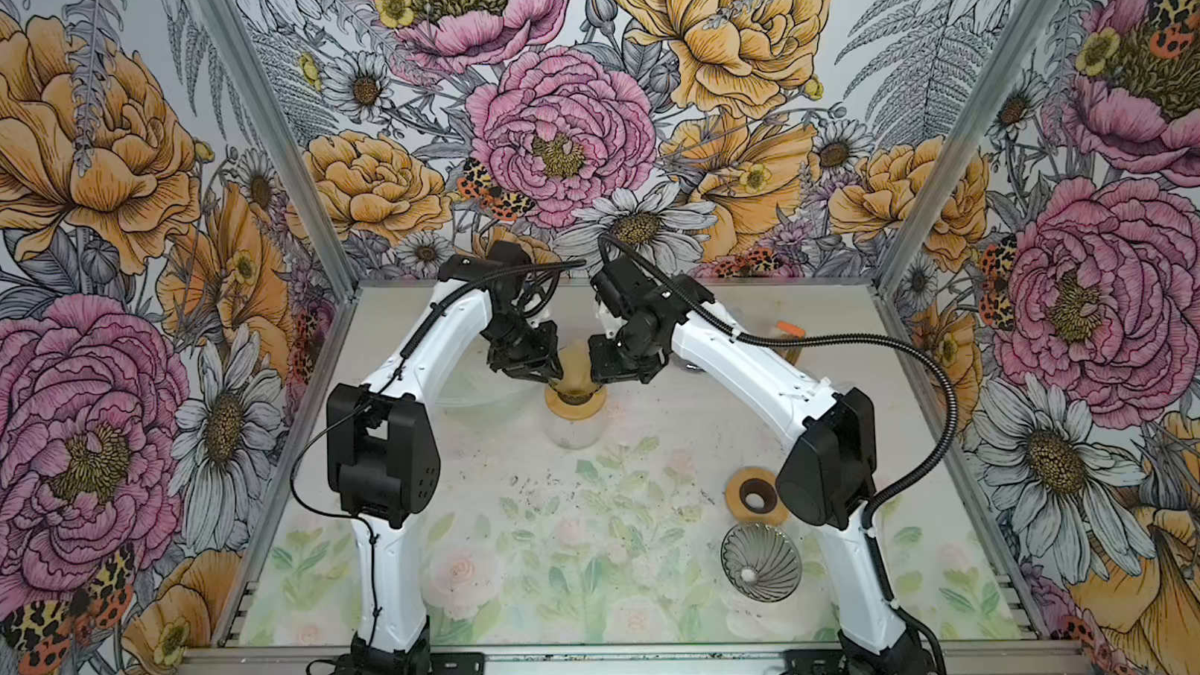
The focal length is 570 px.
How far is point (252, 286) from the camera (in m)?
0.948
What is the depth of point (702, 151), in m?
1.055
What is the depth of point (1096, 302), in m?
0.765
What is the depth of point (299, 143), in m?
1.026
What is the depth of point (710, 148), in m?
1.047
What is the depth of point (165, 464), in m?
0.751
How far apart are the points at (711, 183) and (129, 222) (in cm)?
91.1
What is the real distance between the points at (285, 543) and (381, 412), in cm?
48.4
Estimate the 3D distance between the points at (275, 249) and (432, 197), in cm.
29.8
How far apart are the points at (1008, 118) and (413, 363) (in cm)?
100.6
